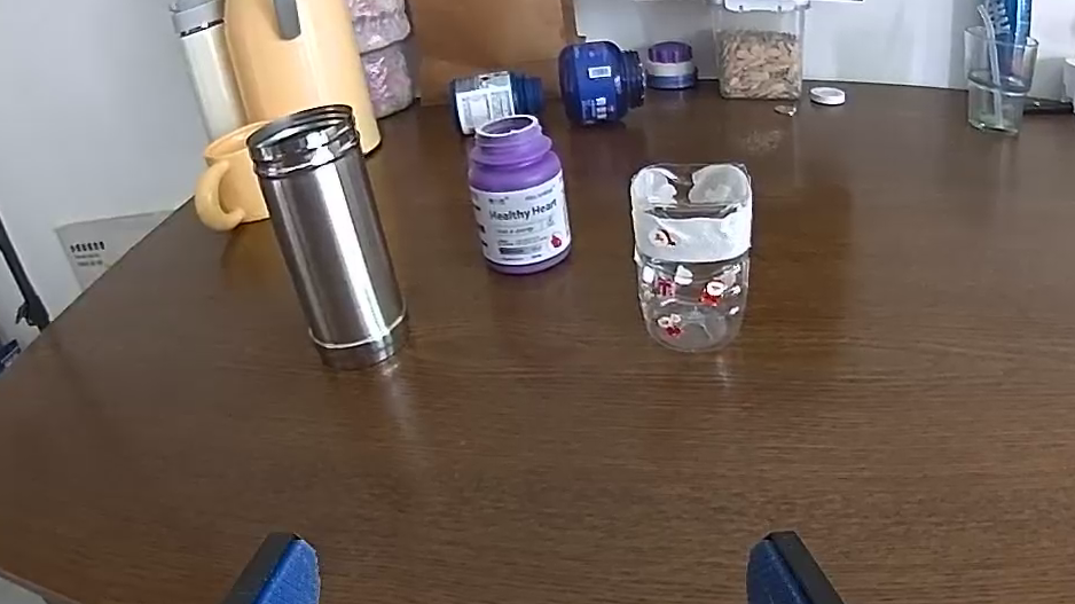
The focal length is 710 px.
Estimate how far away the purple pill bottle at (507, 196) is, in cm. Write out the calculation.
Physical span ≈ 6.3 cm
Edges: (471, 202), (565, 188)
Apparent span = sqrt((565 - 471)^2 + (202 - 188)^2) = 95 px
Distance = focal length * physical span / apparent span = 710 * 6.3 / 95 = 47.1 cm
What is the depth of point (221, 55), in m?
0.670
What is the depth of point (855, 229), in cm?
47.5
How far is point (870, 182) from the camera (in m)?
0.535
